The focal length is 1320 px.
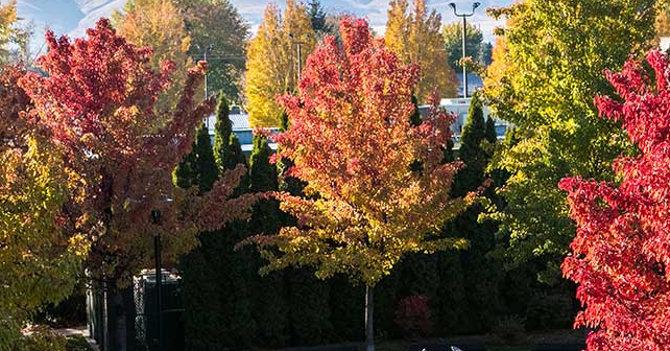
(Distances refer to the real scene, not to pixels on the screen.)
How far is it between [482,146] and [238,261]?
676 centimetres

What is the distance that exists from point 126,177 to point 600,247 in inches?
600

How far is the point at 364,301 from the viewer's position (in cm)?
3430

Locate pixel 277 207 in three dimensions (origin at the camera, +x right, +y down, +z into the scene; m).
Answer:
(-1.49, 0.82, 34.15)

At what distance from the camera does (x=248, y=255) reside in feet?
109

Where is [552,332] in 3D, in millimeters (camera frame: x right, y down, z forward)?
(5786, 4176, 34980)

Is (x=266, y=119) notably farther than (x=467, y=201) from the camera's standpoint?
Yes

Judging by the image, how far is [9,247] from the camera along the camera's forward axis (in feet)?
49.8

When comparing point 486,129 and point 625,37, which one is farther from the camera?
point 486,129

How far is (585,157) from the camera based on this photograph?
2942cm

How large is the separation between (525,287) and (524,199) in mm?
5822

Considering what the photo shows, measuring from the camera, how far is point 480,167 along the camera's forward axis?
36372mm

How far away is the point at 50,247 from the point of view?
60.7 ft

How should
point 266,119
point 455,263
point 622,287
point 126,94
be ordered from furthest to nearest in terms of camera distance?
point 266,119, point 455,263, point 126,94, point 622,287

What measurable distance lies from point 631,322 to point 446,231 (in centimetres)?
2056

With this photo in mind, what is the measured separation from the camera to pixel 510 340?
3372cm

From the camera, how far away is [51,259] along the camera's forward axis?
1601cm

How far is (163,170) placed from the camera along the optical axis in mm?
28265

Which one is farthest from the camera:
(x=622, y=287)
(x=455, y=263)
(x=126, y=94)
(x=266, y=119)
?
(x=266, y=119)

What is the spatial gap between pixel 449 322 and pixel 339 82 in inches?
344

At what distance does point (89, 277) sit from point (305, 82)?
6447 millimetres

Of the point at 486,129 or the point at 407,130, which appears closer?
the point at 407,130

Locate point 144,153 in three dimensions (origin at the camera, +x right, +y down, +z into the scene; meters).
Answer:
(-4.02, -0.47, 28.01)
